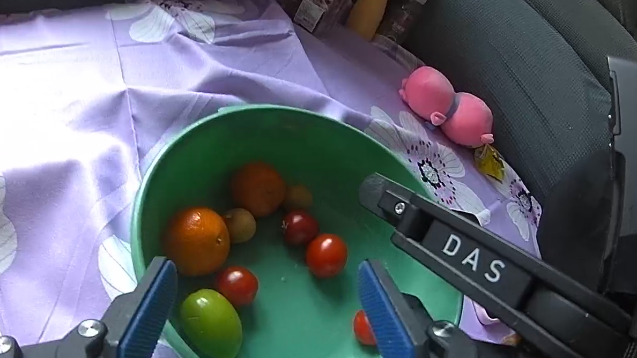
Operator: Where would you grab the pink plush toy, its right or left side, to pull it out toward the nearest side edge of the image? Format: JSON
Robot: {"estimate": "right"}
Operator: Stitching this image onto the left end of a panorama, would the pink plush toy sit nearer the stitch line than the far edge? Format: JSON
Robot: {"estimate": "yes"}
Operator: If y increases upward from the bottom of the image, is the y of the orange at (x=196, y=241) minus the y of the pink plush toy positive or negative? Format: JSON
Robot: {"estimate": "negative"}
Operator: In a camera coordinate system whose z axis points into the scene, would the pink plush toy sit at a lower z than the orange at (x=196, y=241)? Format: JSON
Robot: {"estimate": "no"}
Operator: After a horizontal flip of the picture, which one should I tell a viewer is the leftmost, the red tomato at (x=327, y=251) or the green fruit at (x=211, y=326)? Format: JSON
Robot: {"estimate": "the red tomato"}
